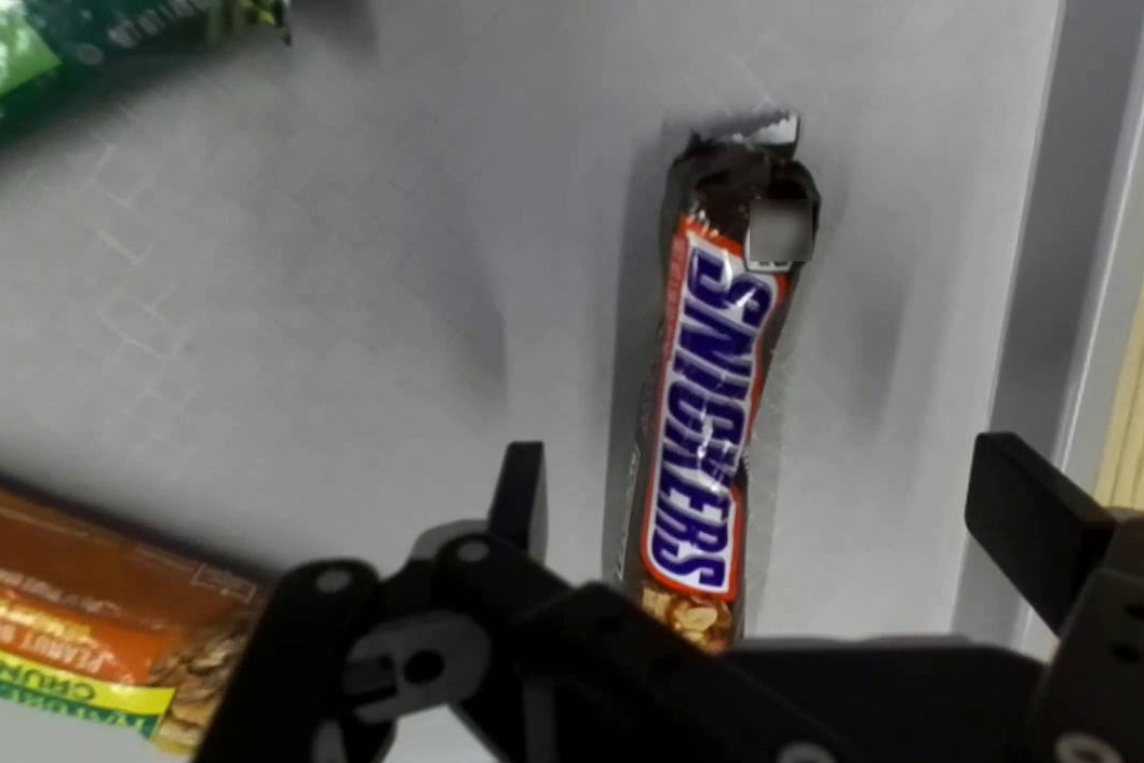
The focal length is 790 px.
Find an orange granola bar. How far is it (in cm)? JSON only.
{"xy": [42, 616], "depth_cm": 16.6}
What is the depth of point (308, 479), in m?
0.191
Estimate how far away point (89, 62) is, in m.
0.133
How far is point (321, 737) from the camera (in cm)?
8.3
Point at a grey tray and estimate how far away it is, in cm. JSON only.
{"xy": [237, 325], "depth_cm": 17.5}
